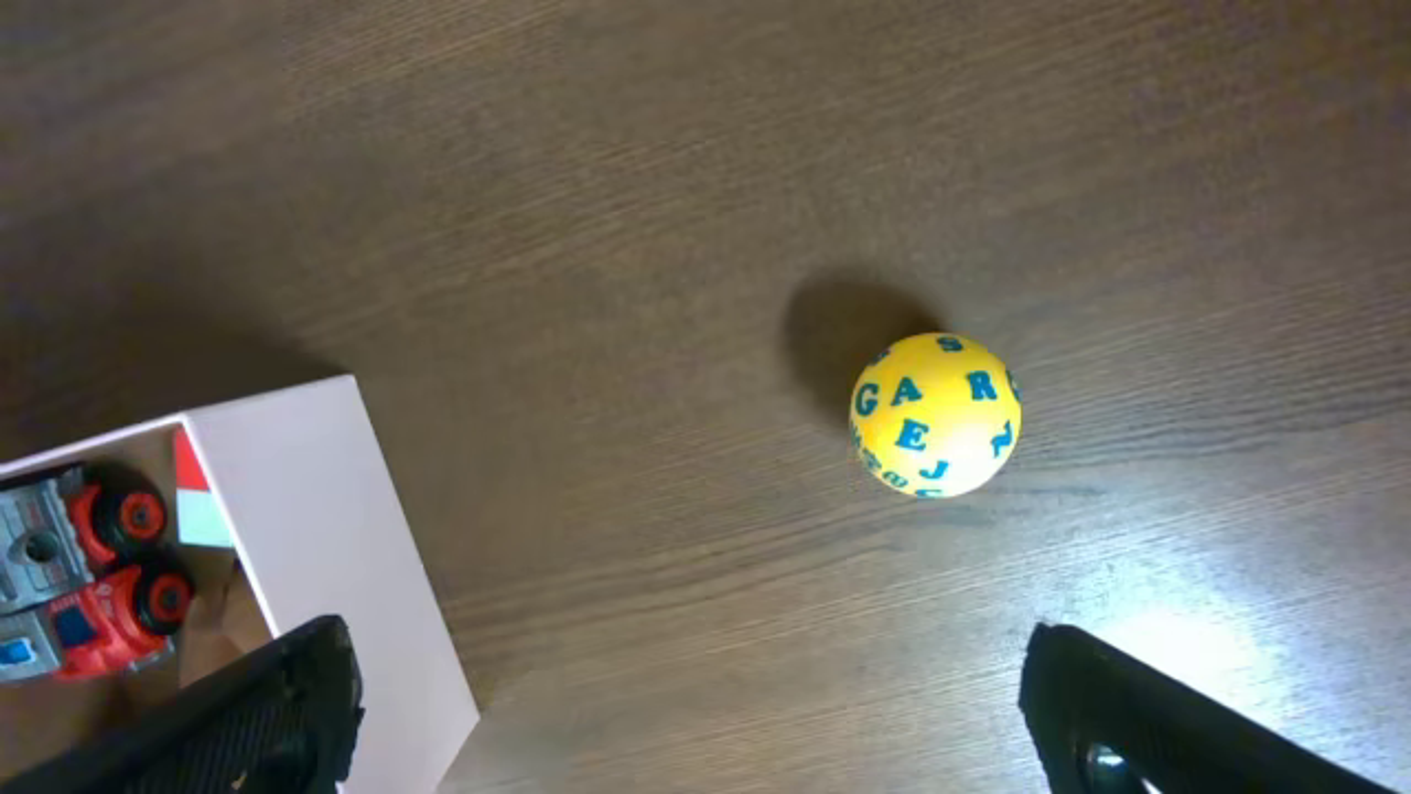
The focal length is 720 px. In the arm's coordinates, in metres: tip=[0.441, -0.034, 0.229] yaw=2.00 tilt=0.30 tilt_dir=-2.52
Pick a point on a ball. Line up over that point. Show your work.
Ball: at (938, 411)
Going straight down, the gripper lands at: (733, 404)
Offset right in the image ≈ 0.076 m
Offset up in the image ≈ 0.007 m
Image right, in the arm's axes = (cos(yaw), sin(yaw)) = (cos(2.00), sin(2.00)) = (-0.416, 0.909)
Image up, in the arm's axes = (-sin(yaw), cos(yaw)) = (-0.909, -0.416)
Move = offset right × image right + offset up × image up = 0.076 × (-0.416, 0.909) + 0.007 × (-0.909, -0.416) = (-0.038, 0.066) m
Goal = tip + move = (0.441, -0.034) + (-0.038, 0.066) = (0.403, 0.032) m
Length of the move = √((-0.038)² + 0.066²) = 0.076 m
Lined up before the move (within 0.02 m)? 0.076 ≥ 0.02, so no
